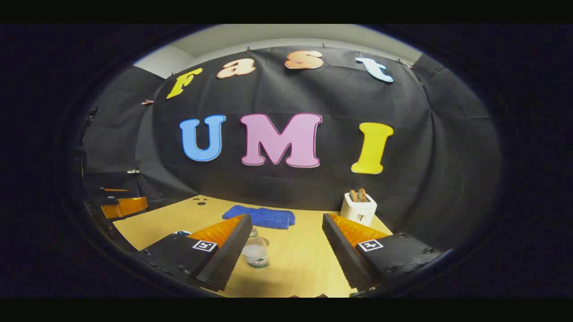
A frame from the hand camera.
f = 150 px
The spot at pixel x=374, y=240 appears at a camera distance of 74mm.
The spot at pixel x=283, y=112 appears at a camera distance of 621mm.
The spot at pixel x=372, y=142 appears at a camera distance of 587mm.
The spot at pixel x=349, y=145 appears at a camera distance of 619mm.
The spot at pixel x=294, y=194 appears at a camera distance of 746mm.
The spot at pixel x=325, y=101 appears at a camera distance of 573mm.
